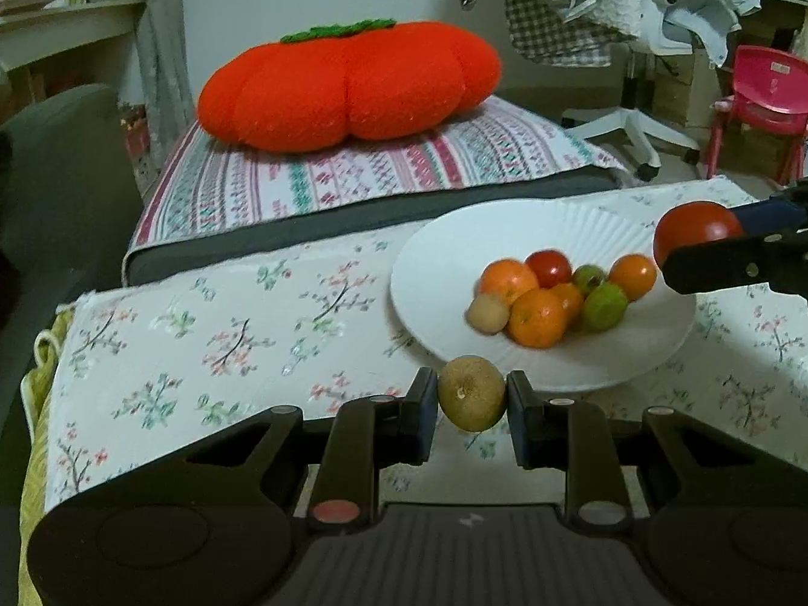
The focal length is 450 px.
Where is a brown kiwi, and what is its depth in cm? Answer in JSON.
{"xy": [472, 400], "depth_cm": 14.3}
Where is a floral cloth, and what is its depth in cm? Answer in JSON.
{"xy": [212, 347], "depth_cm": 28.4}
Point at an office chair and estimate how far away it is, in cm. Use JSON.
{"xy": [660, 36], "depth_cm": 103.2}
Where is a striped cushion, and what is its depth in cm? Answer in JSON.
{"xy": [363, 177], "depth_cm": 41.7}
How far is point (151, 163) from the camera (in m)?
1.40
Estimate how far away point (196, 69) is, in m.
1.46
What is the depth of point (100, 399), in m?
0.22
